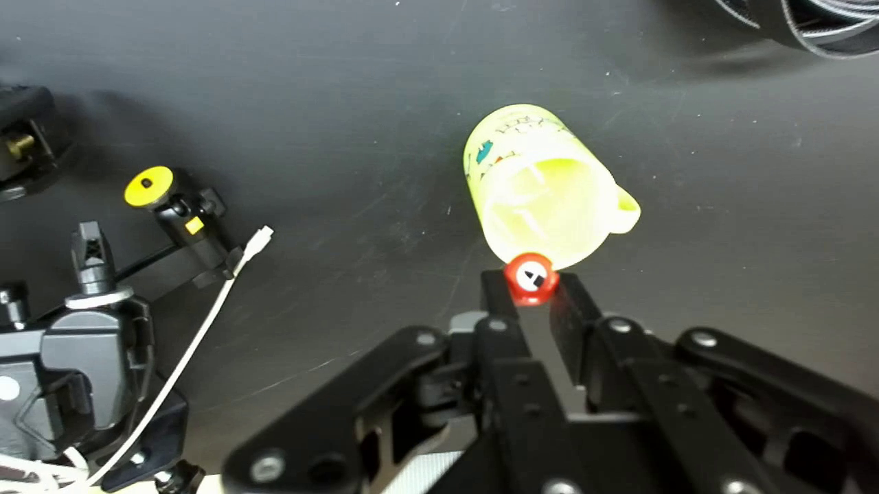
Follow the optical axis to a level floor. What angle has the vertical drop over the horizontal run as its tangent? 56°
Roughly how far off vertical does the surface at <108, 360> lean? 74°
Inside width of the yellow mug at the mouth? 8.0 cm
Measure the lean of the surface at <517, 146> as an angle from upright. 1°
